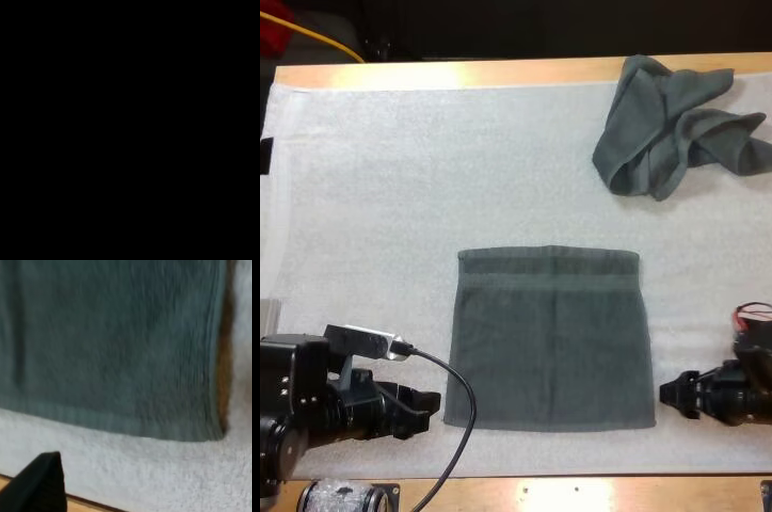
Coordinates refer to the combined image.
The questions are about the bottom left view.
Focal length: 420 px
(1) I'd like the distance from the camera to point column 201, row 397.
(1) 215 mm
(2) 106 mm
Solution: 1
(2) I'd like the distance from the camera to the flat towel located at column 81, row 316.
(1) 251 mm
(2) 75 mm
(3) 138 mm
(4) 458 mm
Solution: 1
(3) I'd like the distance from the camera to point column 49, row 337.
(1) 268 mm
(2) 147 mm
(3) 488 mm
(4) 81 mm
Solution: 1
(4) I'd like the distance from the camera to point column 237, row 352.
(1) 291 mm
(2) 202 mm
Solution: 2
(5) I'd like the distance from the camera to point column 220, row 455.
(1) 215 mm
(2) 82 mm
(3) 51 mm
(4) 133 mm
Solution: 1
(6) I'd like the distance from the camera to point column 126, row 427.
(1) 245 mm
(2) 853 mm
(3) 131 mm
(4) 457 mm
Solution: 1
